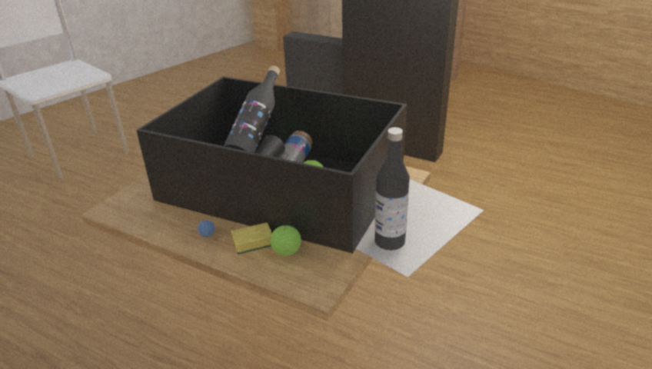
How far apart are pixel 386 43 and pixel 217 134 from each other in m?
1.26

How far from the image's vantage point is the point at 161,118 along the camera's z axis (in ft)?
4.68

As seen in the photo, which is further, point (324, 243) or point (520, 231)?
point (520, 231)

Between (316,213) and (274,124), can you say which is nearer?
(316,213)

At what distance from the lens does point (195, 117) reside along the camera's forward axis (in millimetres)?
1561

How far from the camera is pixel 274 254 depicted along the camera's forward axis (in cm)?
126.5

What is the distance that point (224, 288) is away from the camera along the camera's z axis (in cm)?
206.0

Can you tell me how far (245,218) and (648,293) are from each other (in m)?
1.58

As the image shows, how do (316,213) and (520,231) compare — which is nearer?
(316,213)

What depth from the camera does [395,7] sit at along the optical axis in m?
2.51

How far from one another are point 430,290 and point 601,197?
109.7 cm

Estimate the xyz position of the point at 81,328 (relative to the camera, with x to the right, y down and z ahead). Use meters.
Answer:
(-0.886, 0.521, 1.907)

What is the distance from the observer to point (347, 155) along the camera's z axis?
160.7 cm

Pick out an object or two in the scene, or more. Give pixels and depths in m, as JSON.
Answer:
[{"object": "sponge", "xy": [251, 238], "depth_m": 1.269}, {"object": "ball", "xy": [206, 228], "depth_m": 1.303}, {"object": "bottle", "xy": [254, 114], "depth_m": 1.356}]

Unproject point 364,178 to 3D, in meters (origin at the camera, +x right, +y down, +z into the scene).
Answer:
(0.090, -0.013, 1.226)

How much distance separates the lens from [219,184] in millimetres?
1329

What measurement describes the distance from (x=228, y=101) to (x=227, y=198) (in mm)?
466

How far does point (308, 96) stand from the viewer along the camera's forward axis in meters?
1.56
